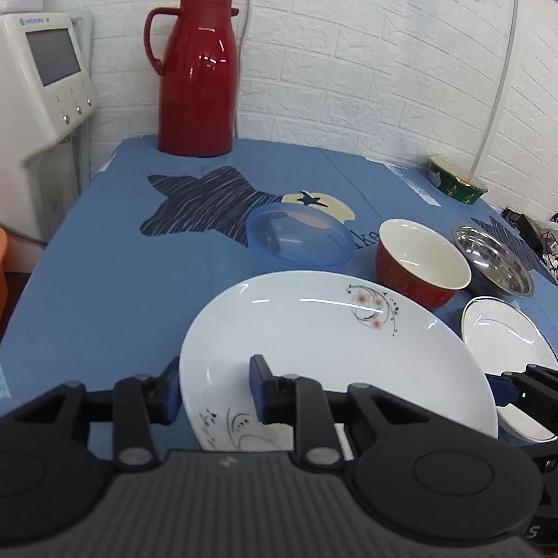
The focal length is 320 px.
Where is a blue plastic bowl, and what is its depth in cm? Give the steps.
Position in the image: (301, 241)
Edges: (248, 215), (351, 257)
Span in the image = √((351 − 248)² + (257 − 215)²) = 111 px
Real span ≈ 10.4 cm
Depth = focal length × real span ÷ span in the image = 320 × 10.4 ÷ 111 = 30.0 cm
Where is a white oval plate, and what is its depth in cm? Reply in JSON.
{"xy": [329, 344], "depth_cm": 18.3}
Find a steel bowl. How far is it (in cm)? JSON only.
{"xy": [494, 262], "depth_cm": 33.6}
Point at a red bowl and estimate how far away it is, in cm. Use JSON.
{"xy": [422, 262], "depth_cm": 31.3}
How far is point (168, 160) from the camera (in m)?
0.488
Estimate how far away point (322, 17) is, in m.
0.435
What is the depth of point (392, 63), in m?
0.494
